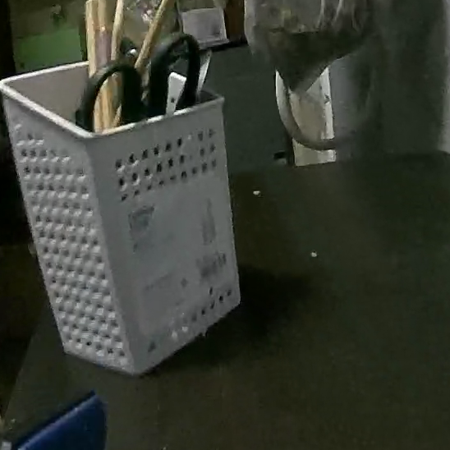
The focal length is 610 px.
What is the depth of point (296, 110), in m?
1.043
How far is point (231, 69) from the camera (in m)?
1.314
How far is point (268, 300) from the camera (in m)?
0.420
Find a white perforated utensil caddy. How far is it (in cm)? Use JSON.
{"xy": [130, 214], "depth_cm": 31.3}
